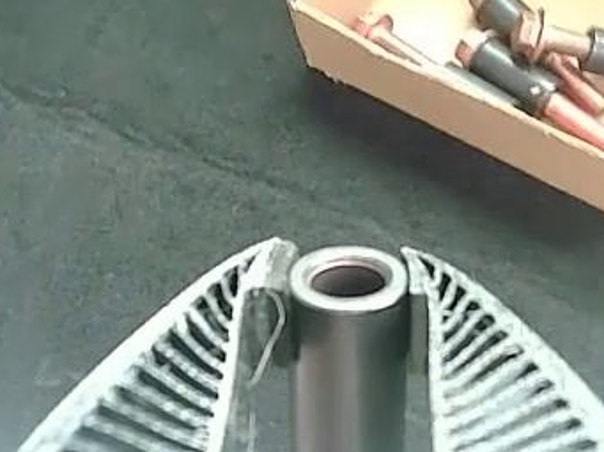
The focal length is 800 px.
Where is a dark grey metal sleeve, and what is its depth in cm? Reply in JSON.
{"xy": [346, 383], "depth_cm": 12.4}
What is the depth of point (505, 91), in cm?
32.4
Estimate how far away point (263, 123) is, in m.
0.353
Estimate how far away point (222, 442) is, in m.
0.090
